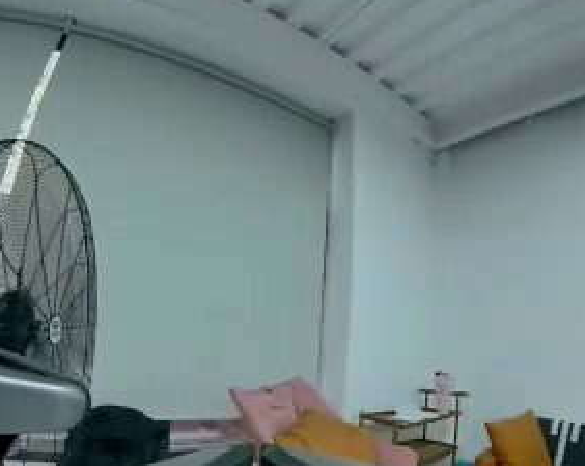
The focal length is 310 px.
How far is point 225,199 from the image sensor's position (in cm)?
165.3

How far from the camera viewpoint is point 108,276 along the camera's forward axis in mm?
1220

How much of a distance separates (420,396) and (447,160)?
193.9cm

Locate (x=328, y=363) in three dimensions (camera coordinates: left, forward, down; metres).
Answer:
(-0.218, 1.680, 0.736)

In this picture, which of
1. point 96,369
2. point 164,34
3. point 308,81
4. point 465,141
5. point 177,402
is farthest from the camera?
point 465,141

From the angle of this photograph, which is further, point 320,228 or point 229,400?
point 320,228

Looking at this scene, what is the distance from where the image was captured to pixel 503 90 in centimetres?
215.9

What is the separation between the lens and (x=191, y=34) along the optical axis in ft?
5.229

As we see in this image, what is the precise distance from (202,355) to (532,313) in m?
2.051

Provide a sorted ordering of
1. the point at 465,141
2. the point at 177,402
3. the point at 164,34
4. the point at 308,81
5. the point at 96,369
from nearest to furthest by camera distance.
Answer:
the point at 96,369, the point at 177,402, the point at 164,34, the point at 308,81, the point at 465,141

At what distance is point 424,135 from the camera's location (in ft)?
8.447

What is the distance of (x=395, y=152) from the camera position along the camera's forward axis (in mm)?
2376

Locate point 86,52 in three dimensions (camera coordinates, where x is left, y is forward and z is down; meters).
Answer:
(1.044, 1.404, -1.006)

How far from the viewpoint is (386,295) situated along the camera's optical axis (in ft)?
6.268

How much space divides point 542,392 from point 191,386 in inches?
82.24

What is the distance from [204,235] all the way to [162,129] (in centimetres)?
59.7

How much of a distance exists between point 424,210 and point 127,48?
2.268 m

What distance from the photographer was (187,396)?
126.2cm

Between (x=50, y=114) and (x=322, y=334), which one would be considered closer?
(x=50, y=114)

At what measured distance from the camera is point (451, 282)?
2.290 metres

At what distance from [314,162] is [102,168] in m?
1.289

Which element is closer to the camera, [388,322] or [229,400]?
[229,400]

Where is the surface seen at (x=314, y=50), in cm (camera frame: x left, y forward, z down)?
(-15.3, 197.7, -118.6)
